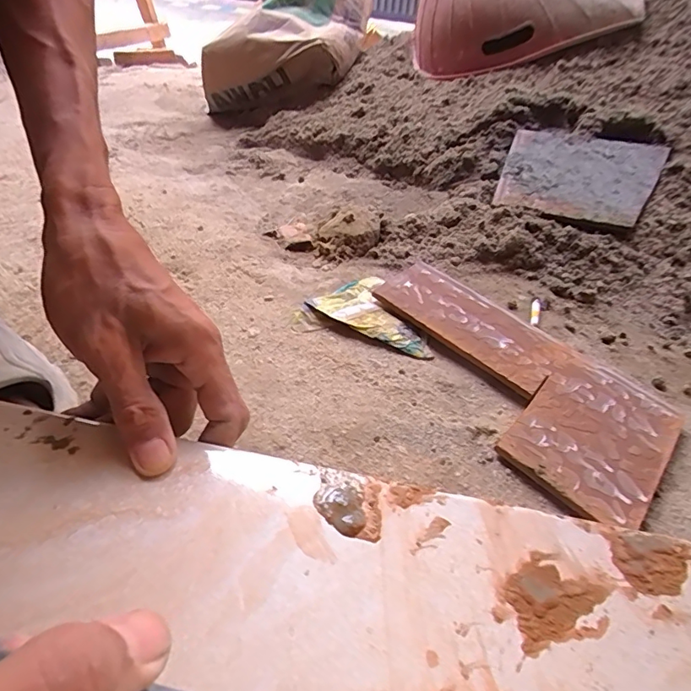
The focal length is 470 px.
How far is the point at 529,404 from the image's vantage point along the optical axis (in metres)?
0.416

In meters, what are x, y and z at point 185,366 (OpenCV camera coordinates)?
(-0.087, 0.011, 0.257)

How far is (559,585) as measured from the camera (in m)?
0.220

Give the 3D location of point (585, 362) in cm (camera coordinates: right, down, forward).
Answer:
(23.6, 1.7, 46.5)

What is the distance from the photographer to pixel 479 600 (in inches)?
8.41

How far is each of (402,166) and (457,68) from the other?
250mm

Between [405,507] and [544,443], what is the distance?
19.1cm

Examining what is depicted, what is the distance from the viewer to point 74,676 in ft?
0.337

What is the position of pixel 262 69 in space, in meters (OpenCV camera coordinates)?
(-0.172, -0.570, 0.978)

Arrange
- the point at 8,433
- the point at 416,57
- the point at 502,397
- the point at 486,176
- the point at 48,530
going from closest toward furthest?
the point at 48,530 < the point at 8,433 < the point at 502,397 < the point at 486,176 < the point at 416,57

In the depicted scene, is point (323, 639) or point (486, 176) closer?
point (323, 639)

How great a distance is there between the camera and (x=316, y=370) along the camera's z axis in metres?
0.434

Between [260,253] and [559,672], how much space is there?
0.518 m

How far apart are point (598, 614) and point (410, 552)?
0.086 meters

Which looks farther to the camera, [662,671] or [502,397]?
[502,397]

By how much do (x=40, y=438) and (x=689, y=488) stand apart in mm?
474

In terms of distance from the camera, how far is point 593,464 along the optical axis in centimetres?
37.6

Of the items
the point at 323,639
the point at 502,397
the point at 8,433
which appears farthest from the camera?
the point at 502,397

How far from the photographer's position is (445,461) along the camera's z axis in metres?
0.377

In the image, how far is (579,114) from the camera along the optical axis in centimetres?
72.3

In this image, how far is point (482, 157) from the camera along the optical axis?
708mm

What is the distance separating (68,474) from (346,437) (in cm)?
19.8
